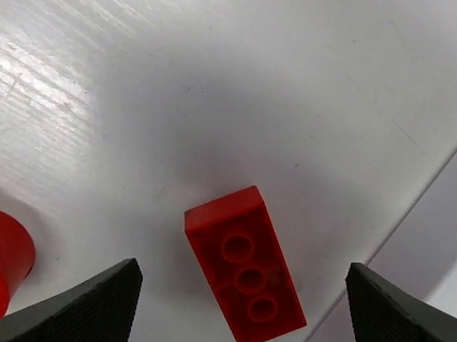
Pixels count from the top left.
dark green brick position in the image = No dark green brick in view.
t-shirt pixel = No t-shirt in view.
